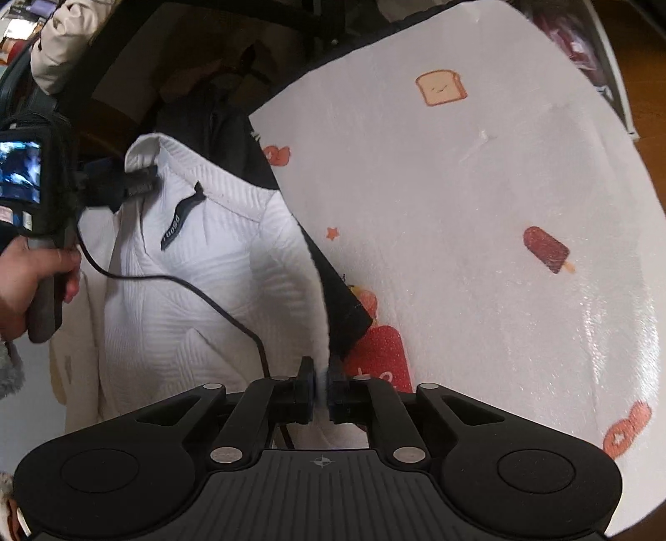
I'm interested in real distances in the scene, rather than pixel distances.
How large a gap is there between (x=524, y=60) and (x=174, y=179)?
0.34 m

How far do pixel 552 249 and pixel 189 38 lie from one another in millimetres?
859

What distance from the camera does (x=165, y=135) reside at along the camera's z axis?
0.25 meters

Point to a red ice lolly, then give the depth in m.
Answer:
[547,250], 0.162 m

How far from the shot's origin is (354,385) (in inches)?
3.87

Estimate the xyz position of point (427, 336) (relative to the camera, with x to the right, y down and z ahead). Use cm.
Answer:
(7.2, 3.1, 19.9)

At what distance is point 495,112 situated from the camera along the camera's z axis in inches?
7.22

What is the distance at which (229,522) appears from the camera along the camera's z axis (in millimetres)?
38

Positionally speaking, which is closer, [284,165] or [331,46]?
[284,165]

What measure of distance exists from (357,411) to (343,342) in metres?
0.13

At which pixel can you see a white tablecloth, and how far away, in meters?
(479, 187), 0.189 meters

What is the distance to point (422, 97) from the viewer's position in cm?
21.5

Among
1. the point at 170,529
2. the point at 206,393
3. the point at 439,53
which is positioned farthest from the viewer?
the point at 439,53

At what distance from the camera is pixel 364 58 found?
24.7 centimetres

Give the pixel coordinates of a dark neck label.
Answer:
(180, 219)

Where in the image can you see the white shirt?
(217, 291)

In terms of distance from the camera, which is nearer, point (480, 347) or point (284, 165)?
point (480, 347)

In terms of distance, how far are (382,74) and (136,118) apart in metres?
0.73

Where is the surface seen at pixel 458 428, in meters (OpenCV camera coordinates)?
(0.032, 0.032, 0.063)

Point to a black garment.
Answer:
(337, 308)

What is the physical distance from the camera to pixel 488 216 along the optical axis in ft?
0.61

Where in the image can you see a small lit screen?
[20, 172]

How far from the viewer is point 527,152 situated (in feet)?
0.56
